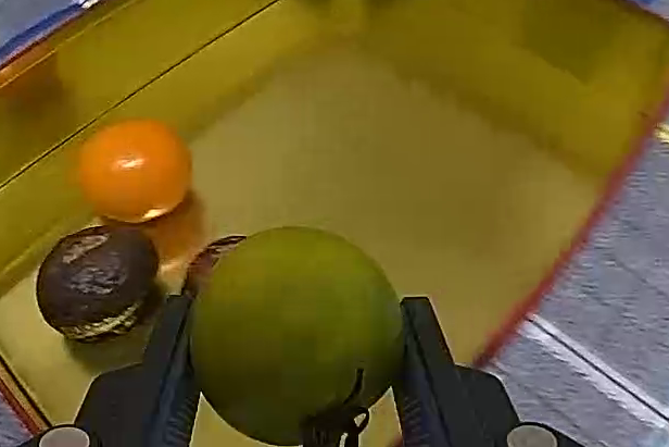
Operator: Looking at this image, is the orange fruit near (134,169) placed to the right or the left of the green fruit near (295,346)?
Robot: Left.
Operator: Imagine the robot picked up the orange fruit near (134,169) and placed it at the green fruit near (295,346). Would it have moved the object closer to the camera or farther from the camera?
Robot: Closer.
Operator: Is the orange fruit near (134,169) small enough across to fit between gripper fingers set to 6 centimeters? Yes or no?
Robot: Yes.
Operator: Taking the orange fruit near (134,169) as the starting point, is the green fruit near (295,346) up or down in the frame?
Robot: Down.
